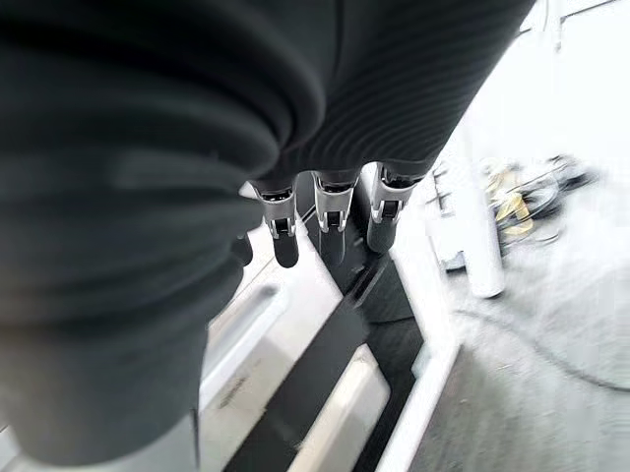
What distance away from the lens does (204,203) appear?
0.197 ft

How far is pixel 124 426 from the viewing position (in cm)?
7.1

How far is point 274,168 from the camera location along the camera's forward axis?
0.307ft

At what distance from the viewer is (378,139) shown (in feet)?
0.28

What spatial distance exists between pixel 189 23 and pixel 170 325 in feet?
0.18

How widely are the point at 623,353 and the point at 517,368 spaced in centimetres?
16.8

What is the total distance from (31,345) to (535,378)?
2.507ft

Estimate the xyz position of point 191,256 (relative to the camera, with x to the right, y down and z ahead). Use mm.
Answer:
(-22, 1, 62)

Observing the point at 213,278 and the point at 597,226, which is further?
the point at 597,226

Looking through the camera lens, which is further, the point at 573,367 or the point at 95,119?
the point at 573,367

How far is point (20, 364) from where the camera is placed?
6.3cm

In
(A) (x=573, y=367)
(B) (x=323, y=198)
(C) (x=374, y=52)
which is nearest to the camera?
(C) (x=374, y=52)

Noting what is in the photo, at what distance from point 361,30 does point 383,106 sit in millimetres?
18

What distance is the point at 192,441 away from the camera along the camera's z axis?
8.9 cm

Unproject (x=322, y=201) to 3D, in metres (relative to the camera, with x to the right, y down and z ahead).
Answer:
(0.011, -0.025, 0.155)

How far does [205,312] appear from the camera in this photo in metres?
0.07

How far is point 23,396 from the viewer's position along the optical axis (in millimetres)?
63

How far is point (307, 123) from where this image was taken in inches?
2.84

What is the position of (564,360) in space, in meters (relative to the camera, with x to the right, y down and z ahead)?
(0.502, 0.208, 0.589)

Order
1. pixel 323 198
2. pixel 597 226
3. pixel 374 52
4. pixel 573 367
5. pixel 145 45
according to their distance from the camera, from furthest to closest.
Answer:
pixel 597 226 > pixel 573 367 > pixel 323 198 > pixel 374 52 > pixel 145 45

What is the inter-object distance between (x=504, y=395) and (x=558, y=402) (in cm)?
8.3

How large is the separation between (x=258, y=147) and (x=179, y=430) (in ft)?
0.24
